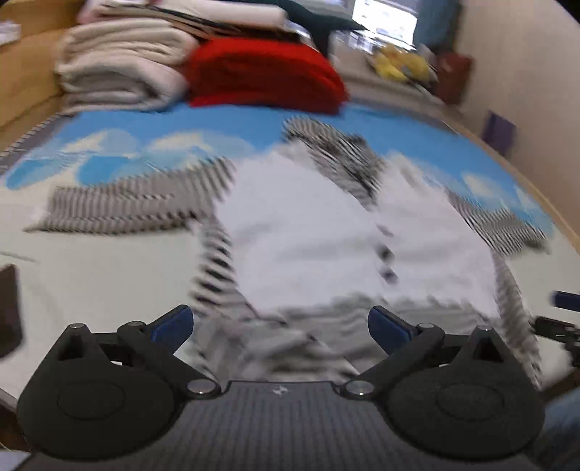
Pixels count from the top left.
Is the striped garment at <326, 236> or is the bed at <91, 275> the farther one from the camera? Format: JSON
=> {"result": "striped garment"}
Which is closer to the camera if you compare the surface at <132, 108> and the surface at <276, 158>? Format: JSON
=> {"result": "surface at <276, 158>"}
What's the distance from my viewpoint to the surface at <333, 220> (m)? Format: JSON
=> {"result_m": 0.407}
